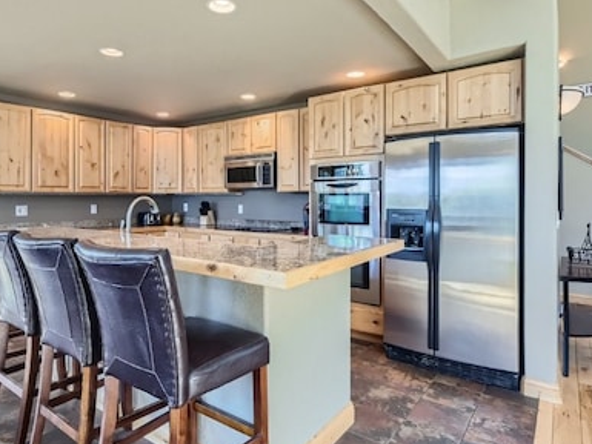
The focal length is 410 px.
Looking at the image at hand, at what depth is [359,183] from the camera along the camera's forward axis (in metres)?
3.43

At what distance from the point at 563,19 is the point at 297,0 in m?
5.44

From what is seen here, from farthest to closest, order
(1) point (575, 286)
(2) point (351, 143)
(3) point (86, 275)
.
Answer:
(1) point (575, 286)
(2) point (351, 143)
(3) point (86, 275)

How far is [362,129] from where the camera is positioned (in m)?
3.41

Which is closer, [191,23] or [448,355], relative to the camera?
[191,23]

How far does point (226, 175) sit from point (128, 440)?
3.44 metres

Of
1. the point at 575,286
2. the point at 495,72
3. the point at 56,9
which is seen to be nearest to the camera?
the point at 56,9

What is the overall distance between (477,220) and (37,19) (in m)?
3.02

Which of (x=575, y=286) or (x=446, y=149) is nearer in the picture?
(x=446, y=149)

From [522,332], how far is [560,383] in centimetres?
51

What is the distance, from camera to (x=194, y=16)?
2292 millimetres

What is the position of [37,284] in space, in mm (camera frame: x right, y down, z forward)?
(-1089, 261, 1661)

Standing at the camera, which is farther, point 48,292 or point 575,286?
point 575,286

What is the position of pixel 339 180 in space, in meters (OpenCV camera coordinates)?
(0.36, -0.37, 3.55)

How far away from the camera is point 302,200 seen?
4.67 meters

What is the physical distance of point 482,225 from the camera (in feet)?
9.25

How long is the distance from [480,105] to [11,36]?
3.13 m

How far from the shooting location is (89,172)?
4342 mm

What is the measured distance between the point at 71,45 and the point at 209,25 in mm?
1042

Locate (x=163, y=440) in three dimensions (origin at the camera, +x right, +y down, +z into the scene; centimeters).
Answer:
(-67, 108, 205)

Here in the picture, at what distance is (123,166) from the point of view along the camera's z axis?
466 centimetres

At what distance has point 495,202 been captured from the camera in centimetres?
276

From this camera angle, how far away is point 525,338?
2750 mm
